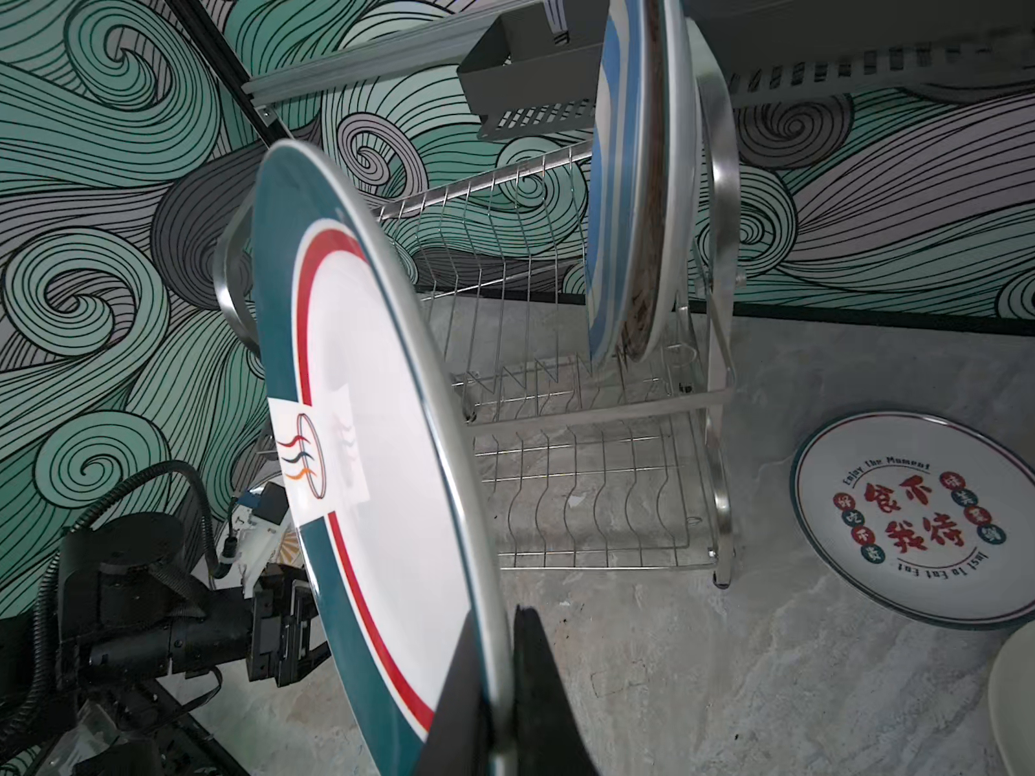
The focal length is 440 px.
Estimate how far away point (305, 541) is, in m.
0.210
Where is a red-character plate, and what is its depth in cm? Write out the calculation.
Position in the image: (929, 515)
Opposite edges: (893, 607), (972, 430)
Apparent size = sqrt((972 - 893)**2 + (607 - 430)**2) = 194 px
Real size ~ 18.7 cm
Distance from the camera = focal length * real size / apparent size = 440 * 18.7 / 194 = 42.4 cm
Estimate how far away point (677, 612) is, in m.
0.444
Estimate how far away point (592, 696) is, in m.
0.429
